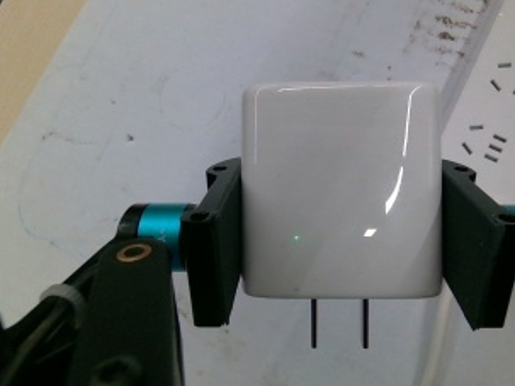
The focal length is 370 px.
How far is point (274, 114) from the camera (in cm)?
8.9
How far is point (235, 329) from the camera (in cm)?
23.6
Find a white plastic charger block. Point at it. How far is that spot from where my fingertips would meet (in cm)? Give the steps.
Where the fingertips would meet: pixel (337, 203), depth: about 11.2 cm
White plastic charger block: pixel (342, 157), depth: about 8.8 cm
Forward = object depth - fingertip depth = 8.8 - 11.2 = -2.4 cm
Right of the fingertips: about -0.1 cm
Down from the fingertips: about -1.2 cm
Distance = sqrt(forward^2 + right^2 + down^2) = sqrt((-2.4)^2 + (-0.1)^2 + (-1.2)^2) = 2.7 cm
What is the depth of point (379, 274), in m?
0.088
